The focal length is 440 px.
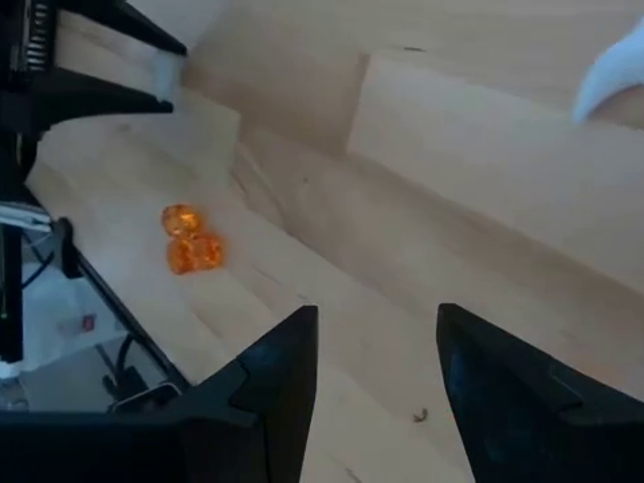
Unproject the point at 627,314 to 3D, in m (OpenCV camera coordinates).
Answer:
(0.091, 0.022, 0.124)

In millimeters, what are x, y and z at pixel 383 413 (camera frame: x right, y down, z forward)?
(28, 78, 194)

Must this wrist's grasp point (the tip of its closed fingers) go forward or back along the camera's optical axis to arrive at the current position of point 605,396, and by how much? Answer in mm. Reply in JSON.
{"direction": "back", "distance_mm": 48}

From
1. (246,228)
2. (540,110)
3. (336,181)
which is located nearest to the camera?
(540,110)

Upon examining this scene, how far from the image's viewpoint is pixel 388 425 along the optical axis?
0.193m

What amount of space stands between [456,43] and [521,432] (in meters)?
0.133

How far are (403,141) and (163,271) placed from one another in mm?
222

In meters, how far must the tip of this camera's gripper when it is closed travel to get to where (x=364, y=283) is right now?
0.085

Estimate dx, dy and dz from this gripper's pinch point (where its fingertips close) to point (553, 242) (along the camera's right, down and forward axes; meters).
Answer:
(0.060, -0.019, 0.028)

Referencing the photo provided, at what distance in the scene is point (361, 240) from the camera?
0.192m

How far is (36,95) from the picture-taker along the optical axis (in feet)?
0.774

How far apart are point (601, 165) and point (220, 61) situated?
203 millimetres

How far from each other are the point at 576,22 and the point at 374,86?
7.5cm

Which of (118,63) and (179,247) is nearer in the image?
(179,247)

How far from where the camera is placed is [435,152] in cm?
16.3

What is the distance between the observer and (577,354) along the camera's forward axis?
135mm

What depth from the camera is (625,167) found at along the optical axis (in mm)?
121

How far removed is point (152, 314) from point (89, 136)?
17.2 cm

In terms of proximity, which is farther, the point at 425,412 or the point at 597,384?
the point at 425,412

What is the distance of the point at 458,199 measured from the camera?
0.158m

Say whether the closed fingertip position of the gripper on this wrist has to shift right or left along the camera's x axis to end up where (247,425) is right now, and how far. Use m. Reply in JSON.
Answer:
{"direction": "left", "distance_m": 0.023}

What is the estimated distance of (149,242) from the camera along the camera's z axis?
0.334 meters

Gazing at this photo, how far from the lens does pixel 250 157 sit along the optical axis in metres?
0.239

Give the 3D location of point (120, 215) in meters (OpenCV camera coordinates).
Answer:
(-0.166, -0.022, 0.364)

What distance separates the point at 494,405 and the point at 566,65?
0.108 m

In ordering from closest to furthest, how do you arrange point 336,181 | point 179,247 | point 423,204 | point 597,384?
point 597,384, point 423,204, point 336,181, point 179,247
